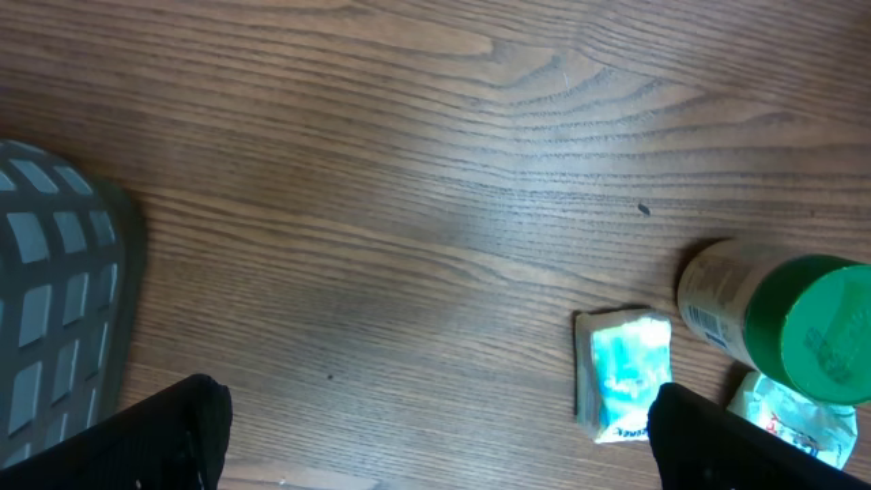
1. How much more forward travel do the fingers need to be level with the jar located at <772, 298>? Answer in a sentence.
For the fingertips to be even with the jar located at <772, 298>, the arm must advance 99 mm.
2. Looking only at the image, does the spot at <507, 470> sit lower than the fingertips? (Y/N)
Y.
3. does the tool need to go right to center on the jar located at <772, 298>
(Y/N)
Y.
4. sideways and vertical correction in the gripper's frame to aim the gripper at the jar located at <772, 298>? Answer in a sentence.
The alignment correction needed for the jar located at <772, 298> in the gripper's own frame is 154 mm to the right and 38 mm down.
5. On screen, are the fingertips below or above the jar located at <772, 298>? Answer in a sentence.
In the photo, the fingertips are below the jar located at <772, 298>.
